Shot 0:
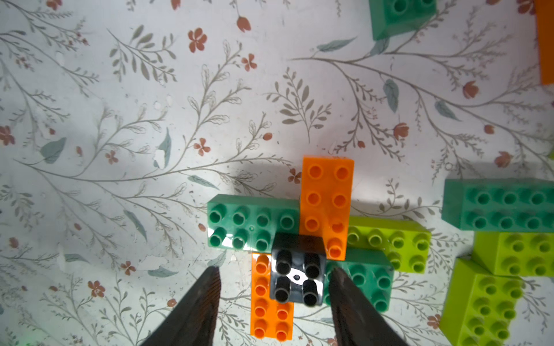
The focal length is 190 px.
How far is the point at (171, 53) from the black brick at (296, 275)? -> Estimated: 181 mm.
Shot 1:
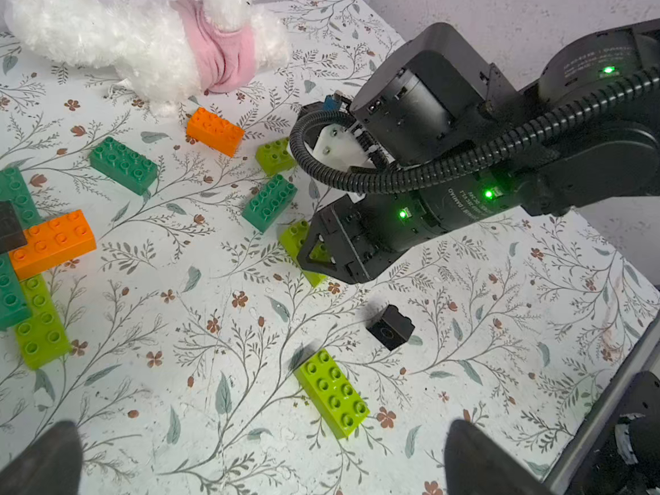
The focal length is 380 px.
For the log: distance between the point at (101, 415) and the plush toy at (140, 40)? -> The distance is about 331 mm.
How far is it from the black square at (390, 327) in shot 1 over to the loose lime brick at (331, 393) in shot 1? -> 89 mm or so.
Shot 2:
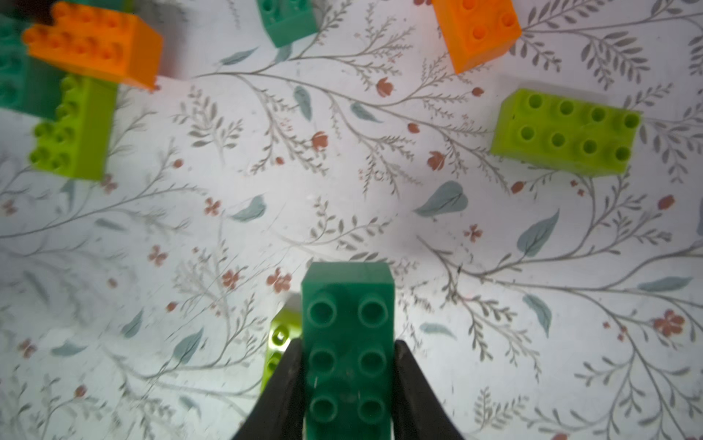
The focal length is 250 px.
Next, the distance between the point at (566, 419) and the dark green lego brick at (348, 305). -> That's roughly 188 mm.
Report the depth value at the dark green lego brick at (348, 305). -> It's about 79 mm away.
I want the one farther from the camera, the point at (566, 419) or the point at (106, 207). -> The point at (106, 207).
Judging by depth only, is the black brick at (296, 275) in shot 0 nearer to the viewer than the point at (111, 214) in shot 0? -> Yes.
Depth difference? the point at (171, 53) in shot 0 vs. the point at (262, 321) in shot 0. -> My estimate is 25 mm.
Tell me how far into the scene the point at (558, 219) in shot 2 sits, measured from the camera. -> I'd estimate 156 mm.
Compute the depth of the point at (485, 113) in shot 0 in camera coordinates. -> Approximately 144 mm.
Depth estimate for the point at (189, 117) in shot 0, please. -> Close to 166 mm.
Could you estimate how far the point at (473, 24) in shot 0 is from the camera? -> Approximately 137 mm.
